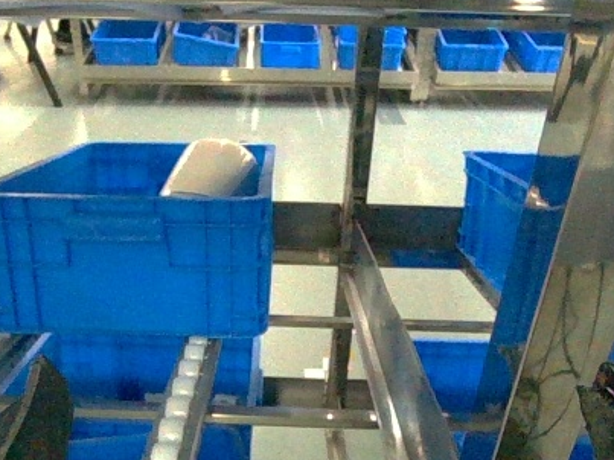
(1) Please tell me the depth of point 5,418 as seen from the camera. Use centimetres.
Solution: 8.4 centimetres, roughly.
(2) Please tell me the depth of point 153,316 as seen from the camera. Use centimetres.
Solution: 67.3 centimetres, roughly.
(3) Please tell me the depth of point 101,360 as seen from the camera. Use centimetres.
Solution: 117.8 centimetres, roughly.
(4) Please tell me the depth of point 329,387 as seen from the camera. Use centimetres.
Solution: 121.7 centimetres, roughly.
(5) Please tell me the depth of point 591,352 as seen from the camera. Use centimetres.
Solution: 26.9 centimetres, roughly.
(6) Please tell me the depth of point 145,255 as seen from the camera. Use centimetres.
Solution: 65.0 centimetres, roughly.
